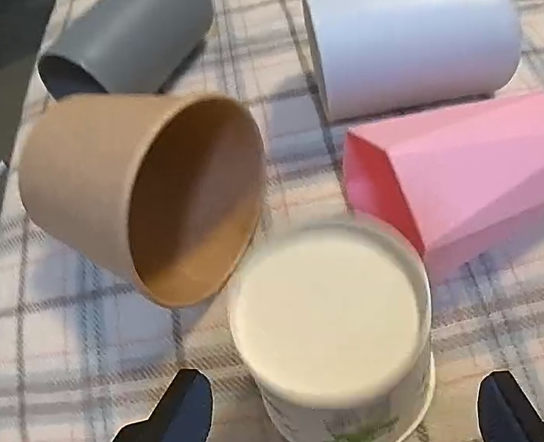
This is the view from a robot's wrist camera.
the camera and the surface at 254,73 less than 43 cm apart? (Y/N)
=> Y
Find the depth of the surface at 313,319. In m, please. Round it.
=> About 0.12 m
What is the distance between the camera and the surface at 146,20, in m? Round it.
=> About 0.26 m
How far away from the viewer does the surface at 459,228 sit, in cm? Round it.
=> About 16 cm
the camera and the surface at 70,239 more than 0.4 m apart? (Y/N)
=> N
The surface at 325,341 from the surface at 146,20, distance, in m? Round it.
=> About 0.22 m
